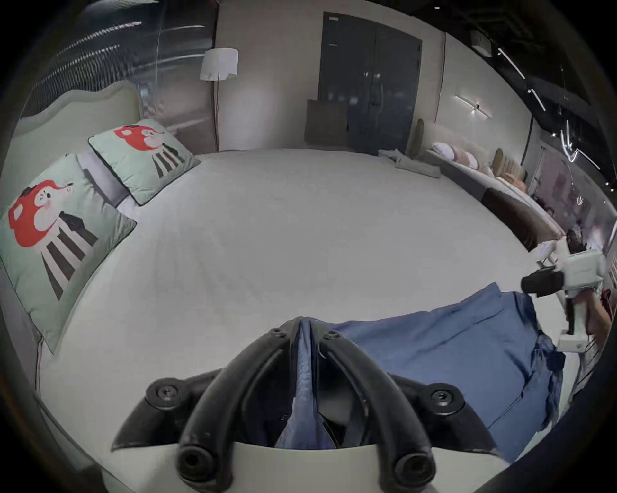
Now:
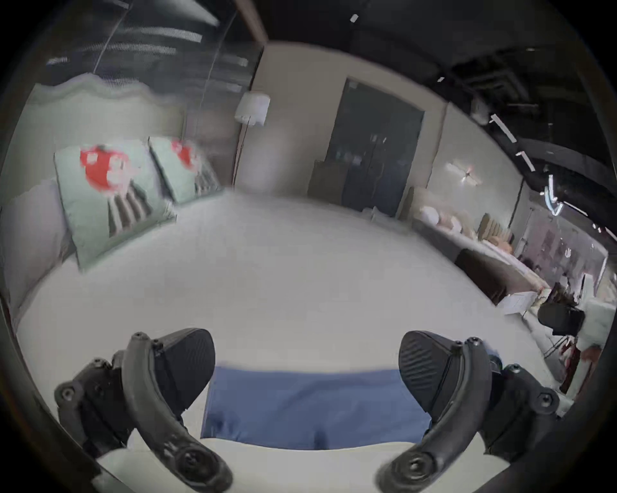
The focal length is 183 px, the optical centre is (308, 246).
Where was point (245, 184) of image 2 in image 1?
[232, 146]
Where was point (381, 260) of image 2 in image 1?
[432, 227]
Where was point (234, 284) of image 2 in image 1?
[224, 352]
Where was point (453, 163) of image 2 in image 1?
[460, 96]
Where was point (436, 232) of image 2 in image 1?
[456, 169]
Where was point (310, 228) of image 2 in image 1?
[324, 189]
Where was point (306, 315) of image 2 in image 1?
hidden
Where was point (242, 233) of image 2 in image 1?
[224, 225]
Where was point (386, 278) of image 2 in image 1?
[449, 260]
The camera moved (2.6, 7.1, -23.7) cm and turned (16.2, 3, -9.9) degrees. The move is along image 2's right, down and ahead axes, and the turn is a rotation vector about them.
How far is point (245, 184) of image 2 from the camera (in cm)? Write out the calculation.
Match in image 1: (232, 146)
Lens distortion: too large to triangulate
Depth by eye ≈ 258.0 cm
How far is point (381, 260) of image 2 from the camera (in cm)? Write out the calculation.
Match in image 1: (432, 227)
Lens distortion: too large to triangulate
Depth by eye ≈ 66.5 cm
